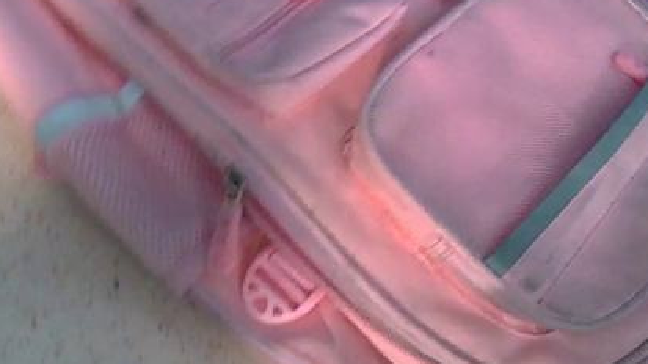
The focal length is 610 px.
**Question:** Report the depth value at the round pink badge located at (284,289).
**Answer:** 10.5 inches.

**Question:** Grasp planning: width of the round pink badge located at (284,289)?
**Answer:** 1.2 inches.

